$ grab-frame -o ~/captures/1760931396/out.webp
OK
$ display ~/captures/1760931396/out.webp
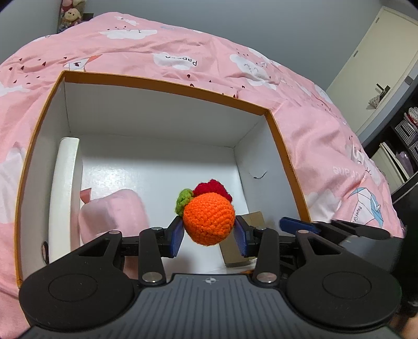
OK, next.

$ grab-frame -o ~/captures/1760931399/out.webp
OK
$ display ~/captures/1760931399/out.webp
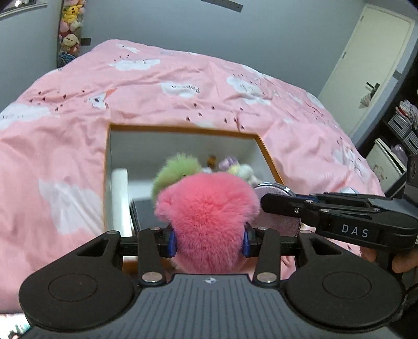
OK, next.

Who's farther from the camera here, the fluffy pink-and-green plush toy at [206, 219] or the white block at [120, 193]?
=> white block
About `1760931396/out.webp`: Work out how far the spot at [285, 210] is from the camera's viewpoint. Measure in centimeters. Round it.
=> 25
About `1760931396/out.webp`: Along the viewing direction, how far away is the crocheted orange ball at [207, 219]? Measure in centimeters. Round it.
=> 13
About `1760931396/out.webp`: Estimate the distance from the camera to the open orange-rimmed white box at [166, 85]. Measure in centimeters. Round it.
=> 21
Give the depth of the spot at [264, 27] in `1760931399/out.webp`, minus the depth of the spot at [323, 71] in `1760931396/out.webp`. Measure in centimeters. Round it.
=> -29
